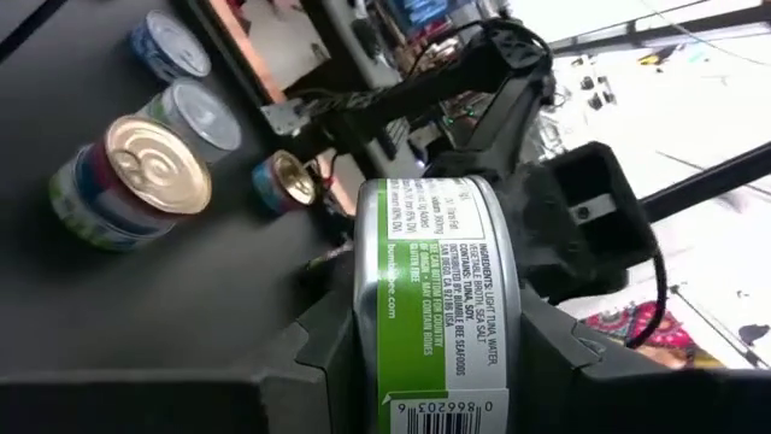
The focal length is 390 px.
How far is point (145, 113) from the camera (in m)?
0.382
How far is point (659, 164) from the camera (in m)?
3.674
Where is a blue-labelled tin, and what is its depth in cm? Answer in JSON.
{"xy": [166, 47], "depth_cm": 44.3}
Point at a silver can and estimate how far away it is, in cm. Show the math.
Location: (437, 283)
Endpoints: (354, 305), (519, 305)
Apparent span = 519 - 354 = 165 px
Actual span ≈ 3.3 cm
Depth = focal length * actual span / apparent span = 390 * 3.3 / 165 = 7.8 cm
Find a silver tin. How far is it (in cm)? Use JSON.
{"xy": [368, 209], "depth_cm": 9.4}
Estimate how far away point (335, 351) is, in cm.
6.3
